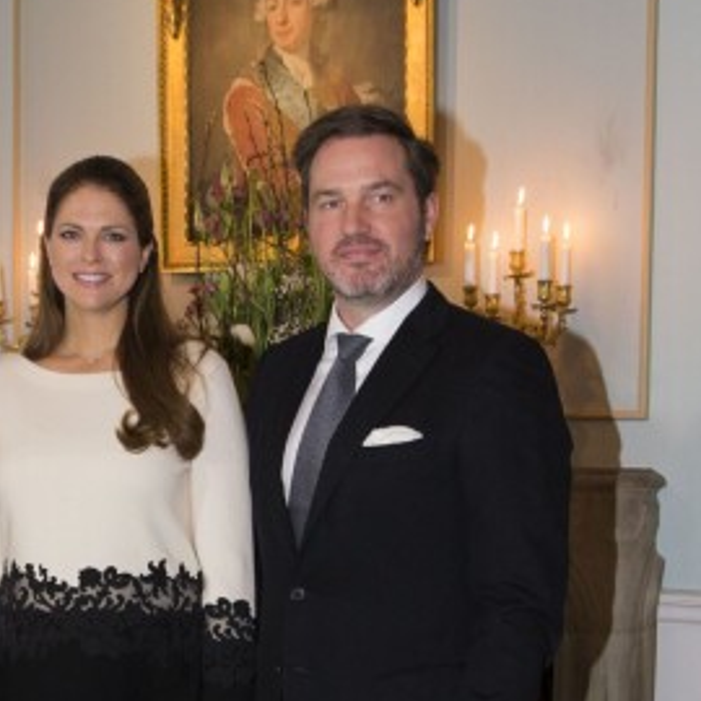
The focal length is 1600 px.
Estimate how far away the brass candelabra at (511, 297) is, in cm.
328.5
